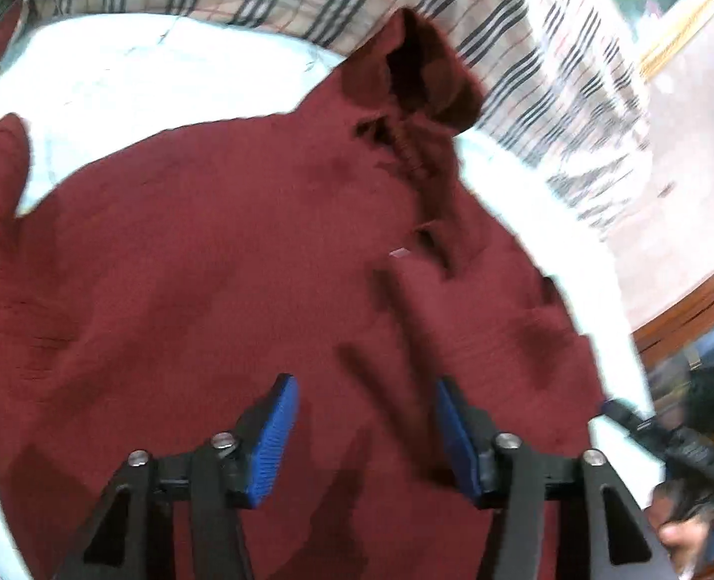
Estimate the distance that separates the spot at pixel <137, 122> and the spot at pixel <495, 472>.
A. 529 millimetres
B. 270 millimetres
B
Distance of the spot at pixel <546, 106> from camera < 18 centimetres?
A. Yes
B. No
B
